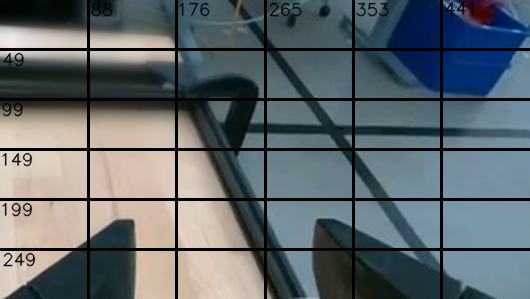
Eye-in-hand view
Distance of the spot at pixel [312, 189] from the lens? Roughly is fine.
7 feet
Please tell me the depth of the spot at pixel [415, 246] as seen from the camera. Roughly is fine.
6 feet
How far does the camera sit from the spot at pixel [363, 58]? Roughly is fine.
10 feet
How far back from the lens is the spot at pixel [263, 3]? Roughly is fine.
11 feet
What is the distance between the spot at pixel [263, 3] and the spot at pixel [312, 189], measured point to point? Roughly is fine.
5 feet
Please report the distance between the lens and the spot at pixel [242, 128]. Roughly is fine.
2 feet
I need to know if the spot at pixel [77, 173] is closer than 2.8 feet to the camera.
yes
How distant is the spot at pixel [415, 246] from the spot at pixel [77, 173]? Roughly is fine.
5 feet
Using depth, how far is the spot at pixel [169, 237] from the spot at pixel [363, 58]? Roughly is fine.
9 feet
